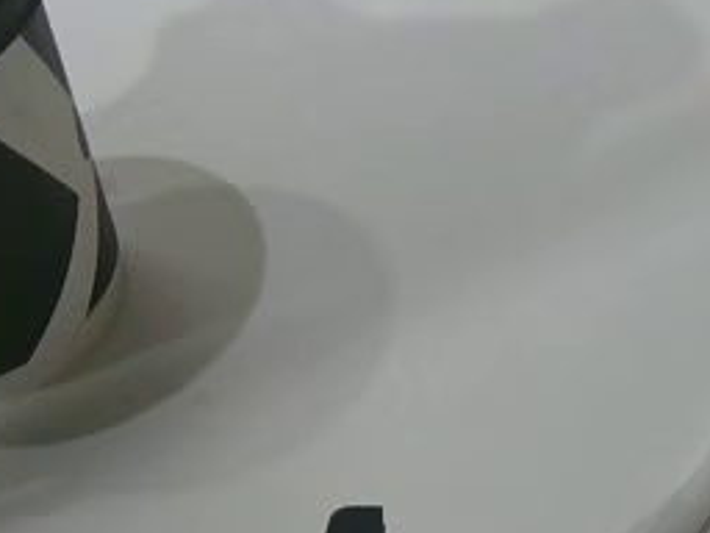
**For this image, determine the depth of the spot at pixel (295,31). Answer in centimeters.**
Somewhere near 35.3 cm.

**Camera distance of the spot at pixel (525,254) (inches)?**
Approximately 10.7 in.

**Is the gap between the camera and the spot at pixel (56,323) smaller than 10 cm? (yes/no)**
No

